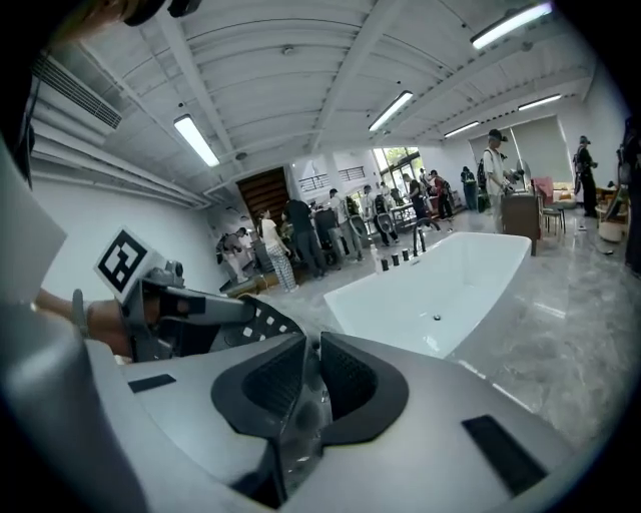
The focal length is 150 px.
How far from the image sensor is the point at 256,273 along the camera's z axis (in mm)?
3531

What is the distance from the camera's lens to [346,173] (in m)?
3.957

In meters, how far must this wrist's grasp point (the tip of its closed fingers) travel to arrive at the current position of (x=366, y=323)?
0.910

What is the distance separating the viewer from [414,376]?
49 mm

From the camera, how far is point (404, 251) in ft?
3.504

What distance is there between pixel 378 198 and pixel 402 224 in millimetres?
1266

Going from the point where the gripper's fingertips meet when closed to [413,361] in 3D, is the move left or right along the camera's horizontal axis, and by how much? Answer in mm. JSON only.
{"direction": "right", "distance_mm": 53}

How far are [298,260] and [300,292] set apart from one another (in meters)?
0.911

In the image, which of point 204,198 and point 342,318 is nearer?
point 342,318

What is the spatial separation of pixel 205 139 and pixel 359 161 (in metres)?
3.899

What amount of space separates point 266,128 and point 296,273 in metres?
2.776

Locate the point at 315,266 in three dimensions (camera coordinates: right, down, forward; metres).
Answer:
(-0.056, 0.150, 2.777)

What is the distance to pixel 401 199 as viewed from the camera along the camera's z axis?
3.860 meters

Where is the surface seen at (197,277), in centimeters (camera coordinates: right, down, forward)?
(-238.2, 37.6, 250.4)

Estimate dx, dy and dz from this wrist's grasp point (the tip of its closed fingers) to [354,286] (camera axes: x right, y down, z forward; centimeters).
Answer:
(24.1, 13.5, 88.0)

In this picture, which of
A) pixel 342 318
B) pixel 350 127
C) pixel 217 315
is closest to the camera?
pixel 217 315

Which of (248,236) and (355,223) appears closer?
(355,223)

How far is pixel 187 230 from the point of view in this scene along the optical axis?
8.538ft

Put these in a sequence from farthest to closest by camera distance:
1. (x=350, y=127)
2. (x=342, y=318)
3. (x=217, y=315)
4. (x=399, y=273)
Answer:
1. (x=350, y=127)
2. (x=399, y=273)
3. (x=342, y=318)
4. (x=217, y=315)

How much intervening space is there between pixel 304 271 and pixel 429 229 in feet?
10.470

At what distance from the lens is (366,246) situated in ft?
12.077

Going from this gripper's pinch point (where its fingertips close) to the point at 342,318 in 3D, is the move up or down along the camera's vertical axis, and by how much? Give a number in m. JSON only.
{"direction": "down", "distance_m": 0.250}

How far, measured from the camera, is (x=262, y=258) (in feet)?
11.282

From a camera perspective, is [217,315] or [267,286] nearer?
[217,315]

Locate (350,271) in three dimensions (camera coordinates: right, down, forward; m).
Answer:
(0.560, 0.237, 2.689)

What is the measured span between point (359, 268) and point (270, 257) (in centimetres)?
155.6

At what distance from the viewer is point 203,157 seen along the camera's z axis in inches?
63.77
